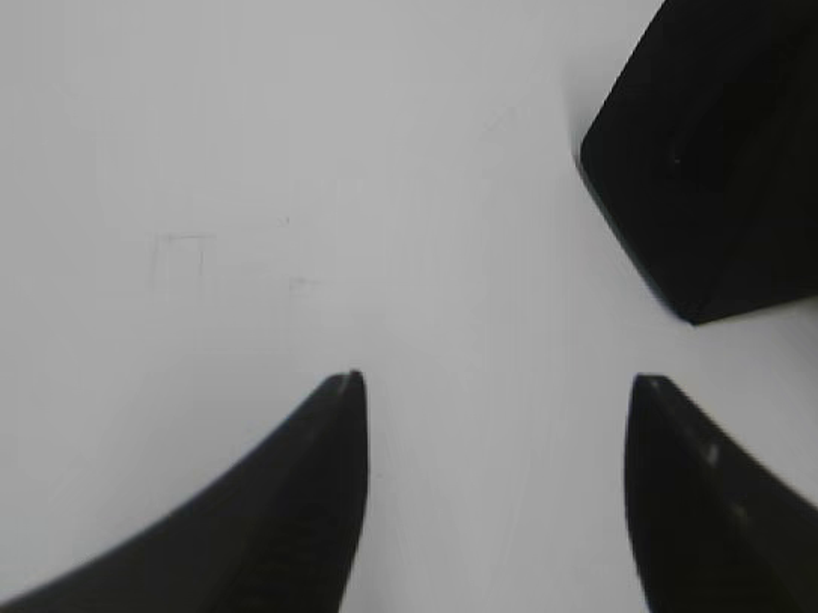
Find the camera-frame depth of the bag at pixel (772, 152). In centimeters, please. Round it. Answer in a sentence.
I'd say 36 centimetres.
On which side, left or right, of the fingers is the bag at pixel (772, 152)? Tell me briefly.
Right!
